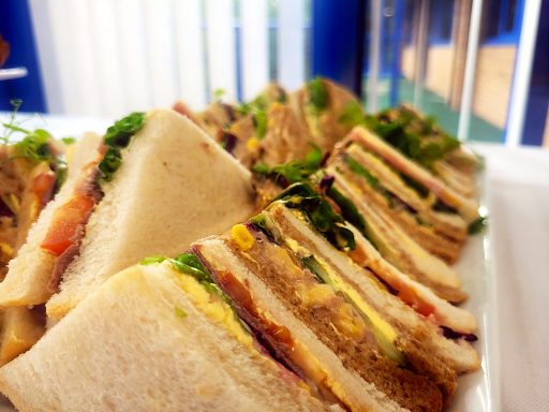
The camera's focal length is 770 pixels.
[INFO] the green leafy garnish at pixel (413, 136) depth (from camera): 48.6 cm
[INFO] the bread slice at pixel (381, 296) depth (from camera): 32.6 cm
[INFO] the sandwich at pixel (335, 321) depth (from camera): 29.3 cm
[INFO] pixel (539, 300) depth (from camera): 37.3 cm
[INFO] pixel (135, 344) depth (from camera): 26.0 cm
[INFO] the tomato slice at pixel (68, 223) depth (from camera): 32.8 cm
